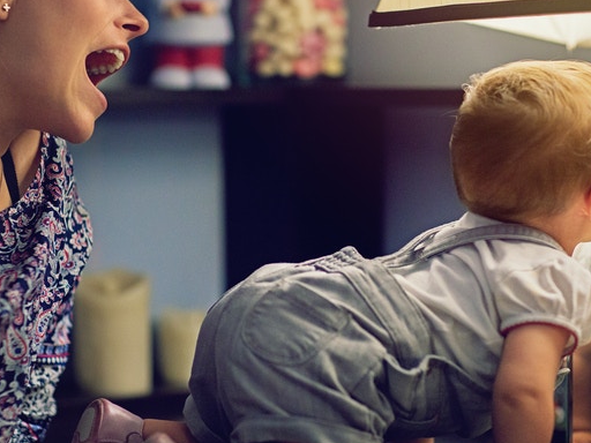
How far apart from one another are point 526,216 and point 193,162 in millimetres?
1696

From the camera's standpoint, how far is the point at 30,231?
1104 millimetres

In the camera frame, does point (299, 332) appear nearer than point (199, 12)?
Yes

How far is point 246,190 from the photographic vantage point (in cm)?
246

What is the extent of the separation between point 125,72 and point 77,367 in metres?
0.64

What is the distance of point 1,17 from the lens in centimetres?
99

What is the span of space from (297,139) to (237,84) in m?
0.22

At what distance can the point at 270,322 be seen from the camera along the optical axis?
0.86 meters

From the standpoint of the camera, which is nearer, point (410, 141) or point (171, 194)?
point (410, 141)

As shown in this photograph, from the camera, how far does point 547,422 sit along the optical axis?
81 cm

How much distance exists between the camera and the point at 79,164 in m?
2.38

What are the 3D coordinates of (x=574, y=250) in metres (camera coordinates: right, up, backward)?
(0.24, -0.03, -0.98)

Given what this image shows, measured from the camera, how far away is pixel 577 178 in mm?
868

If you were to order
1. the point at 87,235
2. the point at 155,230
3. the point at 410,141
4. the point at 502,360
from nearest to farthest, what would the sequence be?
the point at 502,360
the point at 87,235
the point at 410,141
the point at 155,230

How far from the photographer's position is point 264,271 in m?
0.91

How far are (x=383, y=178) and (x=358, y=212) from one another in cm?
8

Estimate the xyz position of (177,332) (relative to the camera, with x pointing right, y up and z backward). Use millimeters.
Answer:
(-241, -227, -2329)

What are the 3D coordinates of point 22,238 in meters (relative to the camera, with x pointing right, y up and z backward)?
(-0.26, -0.02, -1.09)

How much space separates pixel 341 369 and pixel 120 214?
1.65 meters

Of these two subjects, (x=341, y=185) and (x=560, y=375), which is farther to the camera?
(x=341, y=185)

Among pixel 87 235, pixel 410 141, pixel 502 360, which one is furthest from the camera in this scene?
pixel 410 141

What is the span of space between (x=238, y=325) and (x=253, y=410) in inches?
2.6

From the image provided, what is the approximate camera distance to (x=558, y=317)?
0.83 m
